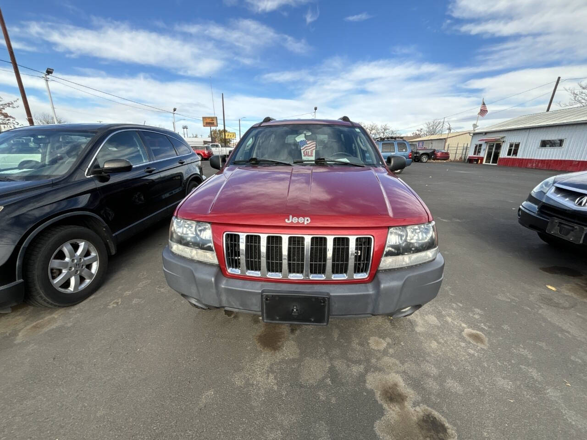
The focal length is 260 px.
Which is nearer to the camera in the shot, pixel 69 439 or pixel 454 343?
pixel 69 439

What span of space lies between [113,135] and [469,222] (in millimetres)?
6364

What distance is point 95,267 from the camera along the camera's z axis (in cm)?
270

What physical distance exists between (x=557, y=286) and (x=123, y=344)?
440cm

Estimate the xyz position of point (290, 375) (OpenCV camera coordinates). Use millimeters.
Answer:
(-20, 1055, 1750)

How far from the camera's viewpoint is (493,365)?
1823 mm

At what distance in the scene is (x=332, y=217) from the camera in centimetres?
155

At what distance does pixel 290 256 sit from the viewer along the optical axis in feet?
5.27

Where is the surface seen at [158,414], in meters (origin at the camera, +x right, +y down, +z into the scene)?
(-0.78, 1.12, 1.49)

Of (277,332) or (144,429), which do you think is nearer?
(144,429)

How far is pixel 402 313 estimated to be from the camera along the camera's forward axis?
1.71 meters

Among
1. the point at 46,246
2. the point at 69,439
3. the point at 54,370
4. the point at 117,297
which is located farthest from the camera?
the point at 117,297

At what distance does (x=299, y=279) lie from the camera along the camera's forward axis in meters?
1.62

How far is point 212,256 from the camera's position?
168 centimetres

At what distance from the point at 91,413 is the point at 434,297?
219 centimetres

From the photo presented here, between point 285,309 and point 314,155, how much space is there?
5.63 feet

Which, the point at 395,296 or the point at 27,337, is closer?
the point at 395,296

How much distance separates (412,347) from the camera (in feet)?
6.52

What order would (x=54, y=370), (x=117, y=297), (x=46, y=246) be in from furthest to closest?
(x=117, y=297), (x=46, y=246), (x=54, y=370)

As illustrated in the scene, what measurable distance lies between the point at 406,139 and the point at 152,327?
8477 cm

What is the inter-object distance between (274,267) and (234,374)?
80 centimetres

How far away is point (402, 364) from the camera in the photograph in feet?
6.01

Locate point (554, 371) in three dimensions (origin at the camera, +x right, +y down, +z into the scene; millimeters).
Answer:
(1797, 1039, 1771)
